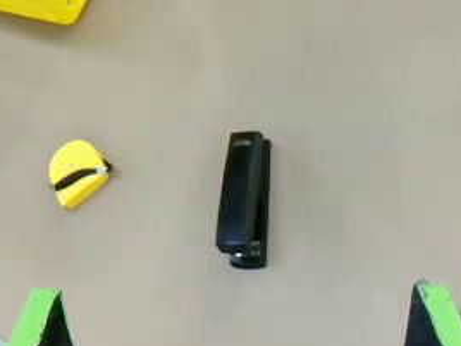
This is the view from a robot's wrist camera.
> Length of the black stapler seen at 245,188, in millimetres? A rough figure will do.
120 mm or so.
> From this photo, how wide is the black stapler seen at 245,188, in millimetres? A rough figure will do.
Just about 40 mm.
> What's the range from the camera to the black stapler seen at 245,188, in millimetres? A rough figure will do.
530 mm from the camera.
